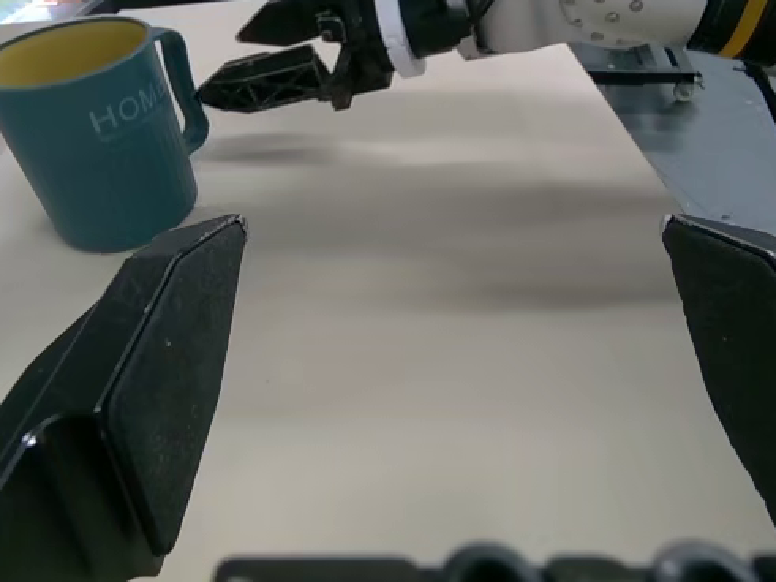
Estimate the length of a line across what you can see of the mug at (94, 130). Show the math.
Physical size ≈ 9.9 cm
Edges: (24, 172), (190, 76)
Size in pixels = sqrt((190 - 24)^2 + (172 - 76)^2) = 192 px
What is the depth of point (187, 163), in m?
0.334
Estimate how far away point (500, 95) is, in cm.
43.4
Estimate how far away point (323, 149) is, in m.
0.385
